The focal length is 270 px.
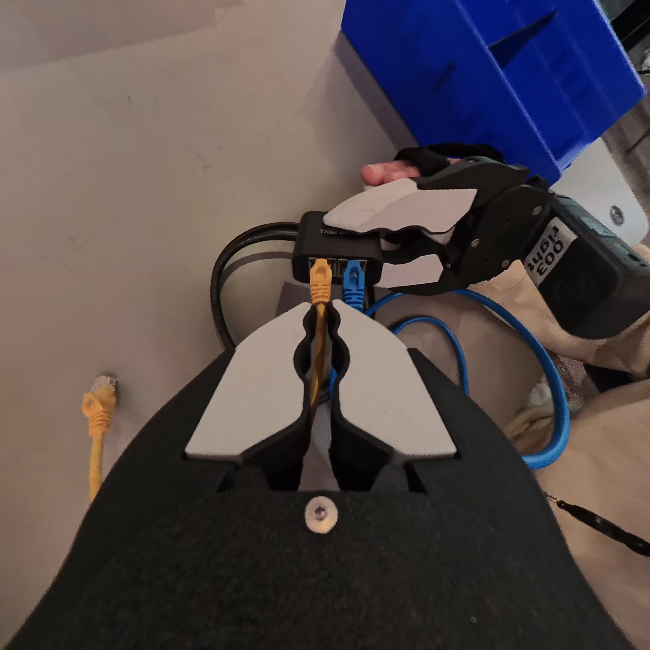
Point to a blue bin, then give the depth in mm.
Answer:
(492, 77), 227 mm

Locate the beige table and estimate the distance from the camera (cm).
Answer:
(141,176), 22.0 cm

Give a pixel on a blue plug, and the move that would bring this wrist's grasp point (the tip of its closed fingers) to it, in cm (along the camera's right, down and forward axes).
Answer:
(353, 285), offset (1.7, -1.2, 0.8)

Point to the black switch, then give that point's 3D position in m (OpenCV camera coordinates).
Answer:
(337, 242), at (0.008, -0.049, 0.161)

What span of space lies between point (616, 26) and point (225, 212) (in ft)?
5.83

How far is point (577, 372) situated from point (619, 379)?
0.166 feet

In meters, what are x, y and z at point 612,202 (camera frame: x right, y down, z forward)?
(0.463, -0.198, 0.440)

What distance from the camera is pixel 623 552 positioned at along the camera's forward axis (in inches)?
8.60

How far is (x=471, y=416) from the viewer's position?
0.07 m

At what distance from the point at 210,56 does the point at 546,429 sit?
552 millimetres

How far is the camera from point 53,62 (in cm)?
21.0

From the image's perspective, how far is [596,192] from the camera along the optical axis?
42.8 centimetres

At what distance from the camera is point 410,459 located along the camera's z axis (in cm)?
6.2

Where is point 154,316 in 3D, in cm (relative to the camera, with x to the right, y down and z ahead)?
(-13.1, -0.7, 21.0)

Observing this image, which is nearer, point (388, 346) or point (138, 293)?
point (388, 346)

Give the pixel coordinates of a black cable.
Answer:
(216, 286)

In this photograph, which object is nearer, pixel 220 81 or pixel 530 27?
pixel 220 81

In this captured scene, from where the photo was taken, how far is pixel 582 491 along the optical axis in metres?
0.24

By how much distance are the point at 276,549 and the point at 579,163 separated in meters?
0.62

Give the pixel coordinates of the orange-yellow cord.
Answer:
(318,351)

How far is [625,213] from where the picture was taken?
1.471ft

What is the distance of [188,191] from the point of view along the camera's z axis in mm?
230

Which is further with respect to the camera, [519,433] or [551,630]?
[519,433]
